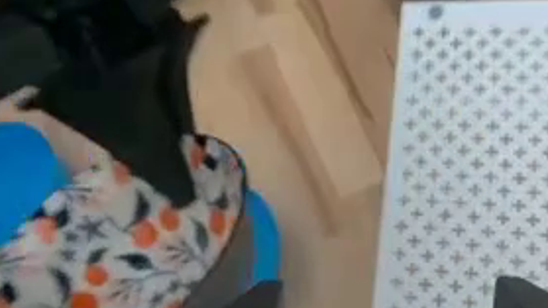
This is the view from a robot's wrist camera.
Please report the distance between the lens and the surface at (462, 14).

397 millimetres

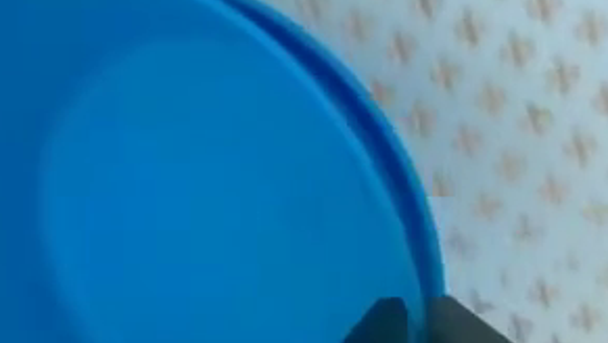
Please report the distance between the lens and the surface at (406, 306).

98 millimetres

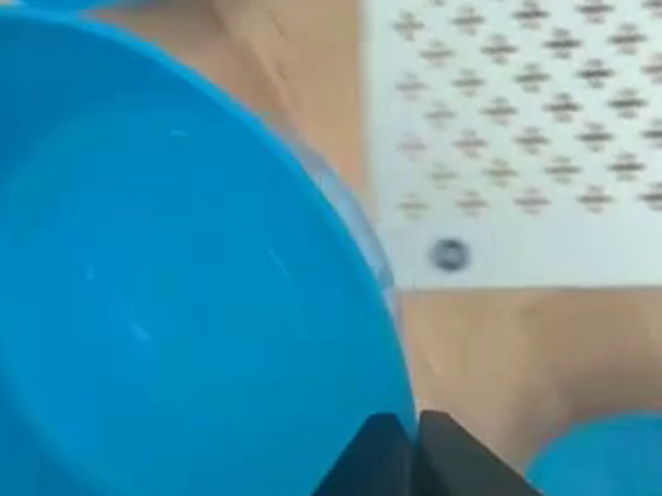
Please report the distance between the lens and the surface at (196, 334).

159 millimetres

